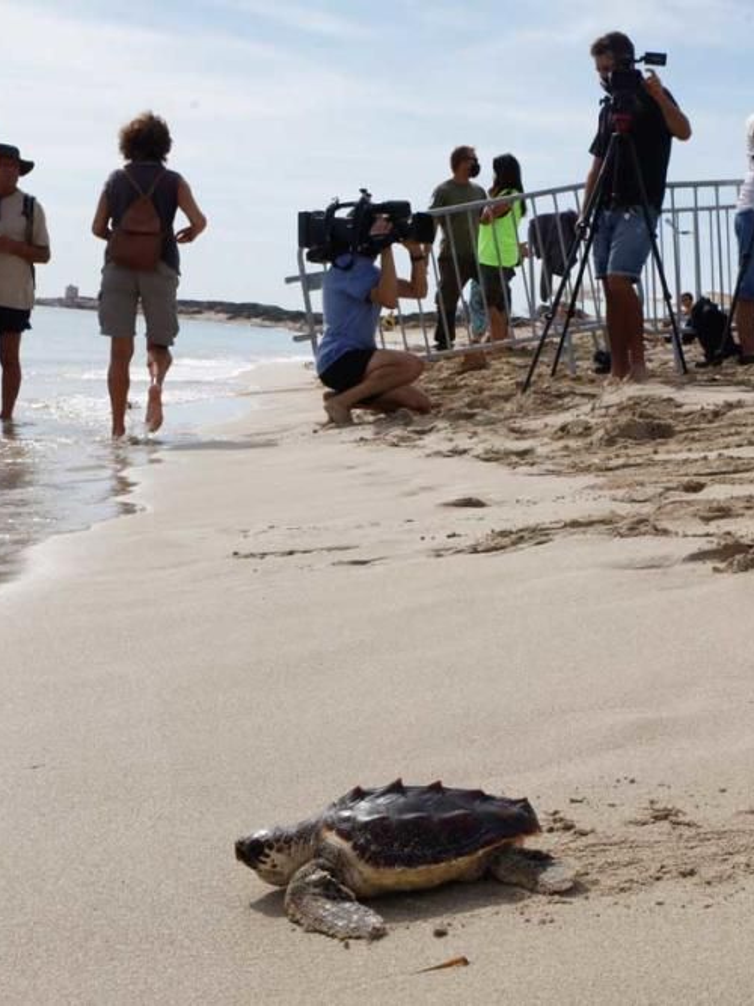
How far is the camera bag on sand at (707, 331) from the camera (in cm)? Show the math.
Endpoints: (697, 298), (725, 360)
Actual span: about 39.2 cm
Apparent span = sqrt((725 - 697)^2 + (360 - 298)^2) = 68 px
Focal length: about 1720 px
Depth = focal length * actual span / apparent span = 1720 * 39.2 / 68 = 991.5 cm
